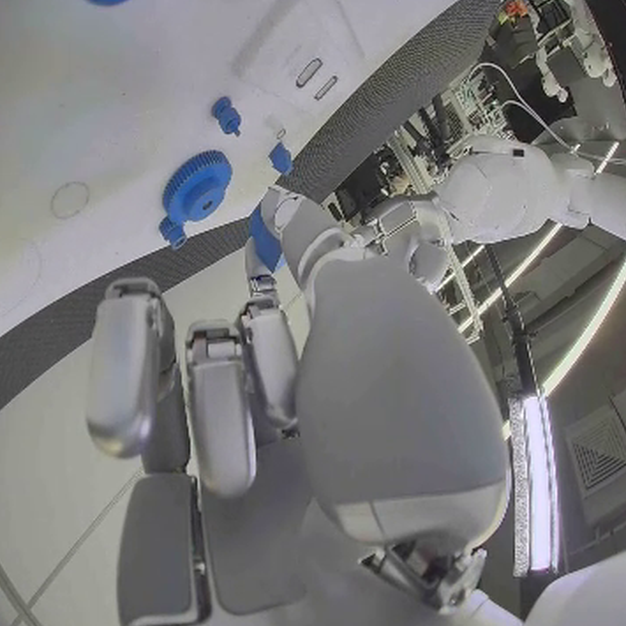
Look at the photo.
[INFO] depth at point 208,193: 172 millimetres
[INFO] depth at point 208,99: 116 millimetres
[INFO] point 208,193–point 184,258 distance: 192 millimetres
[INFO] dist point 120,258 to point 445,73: 601 millimetres
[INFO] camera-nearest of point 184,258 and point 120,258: Point 120,258
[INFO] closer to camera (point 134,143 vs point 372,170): Point 134,143
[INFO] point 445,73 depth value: 347 millimetres
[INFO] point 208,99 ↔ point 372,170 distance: 1936 millimetres
